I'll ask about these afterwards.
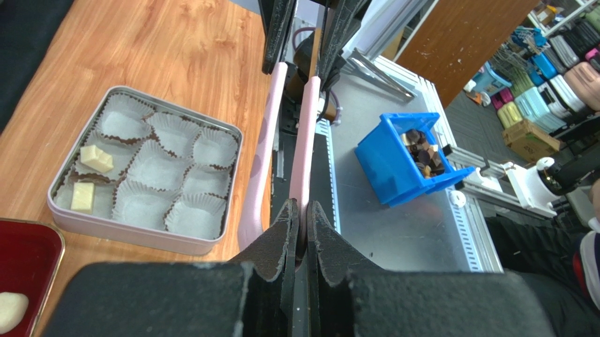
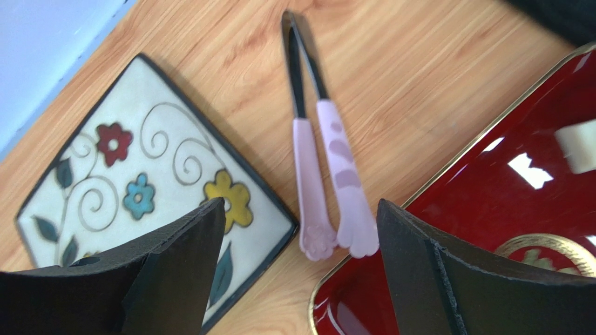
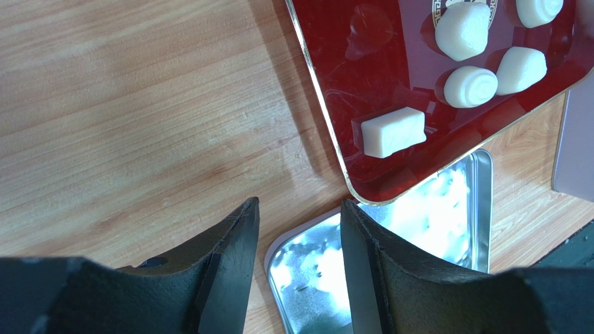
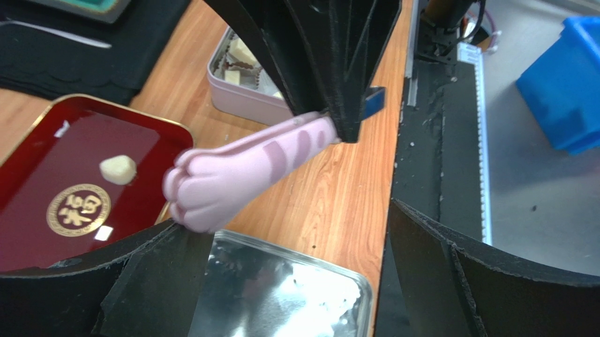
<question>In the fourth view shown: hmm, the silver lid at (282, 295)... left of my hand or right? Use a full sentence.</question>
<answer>To reach the silver lid at (282, 295), the hand has to go left.</answer>
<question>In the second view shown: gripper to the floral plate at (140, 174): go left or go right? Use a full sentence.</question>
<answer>The side of the gripper that the floral plate at (140, 174) is on is the left.</answer>
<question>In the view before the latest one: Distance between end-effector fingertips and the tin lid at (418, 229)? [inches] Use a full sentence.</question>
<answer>The gap from the gripper tips to the tin lid at (418, 229) is around 4.8 in.</answer>
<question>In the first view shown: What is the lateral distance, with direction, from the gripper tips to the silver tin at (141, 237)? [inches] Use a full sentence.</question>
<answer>In the left-right direction, the silver tin at (141, 237) is displaced from the claw by 7.2 in to the left.</answer>
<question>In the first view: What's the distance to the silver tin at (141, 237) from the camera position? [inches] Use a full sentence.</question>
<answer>The scene depth at the silver tin at (141, 237) is 13.4 in.</answer>
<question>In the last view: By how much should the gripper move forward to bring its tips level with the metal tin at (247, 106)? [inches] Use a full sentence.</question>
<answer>Projected onto the approach axis, the distance from the fingertips to the metal tin at (247, 106) comes to 8.3 in.</answer>
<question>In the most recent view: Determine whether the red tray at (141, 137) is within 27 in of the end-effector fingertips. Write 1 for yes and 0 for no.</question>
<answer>1</answer>
